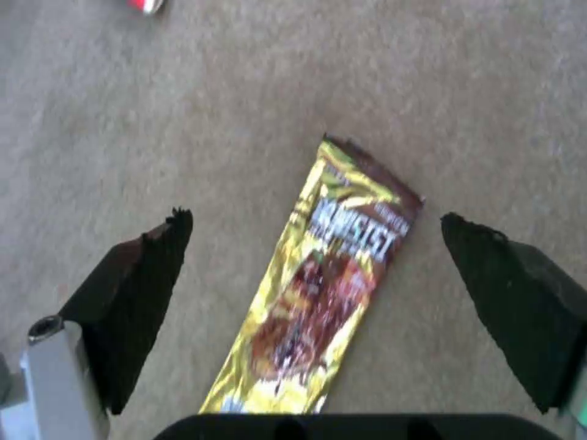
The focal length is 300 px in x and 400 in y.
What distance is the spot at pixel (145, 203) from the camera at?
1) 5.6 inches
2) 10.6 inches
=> 2) 10.6 inches
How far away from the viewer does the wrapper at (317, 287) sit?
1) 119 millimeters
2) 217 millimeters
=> 2) 217 millimeters
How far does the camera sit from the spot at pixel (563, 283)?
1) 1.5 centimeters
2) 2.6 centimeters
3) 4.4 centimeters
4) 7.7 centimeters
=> 4) 7.7 centimeters
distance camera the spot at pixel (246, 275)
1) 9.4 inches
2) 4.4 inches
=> 1) 9.4 inches
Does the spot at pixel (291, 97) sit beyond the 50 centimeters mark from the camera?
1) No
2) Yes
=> 1) No
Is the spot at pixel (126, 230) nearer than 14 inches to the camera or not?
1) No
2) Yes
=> 2) Yes
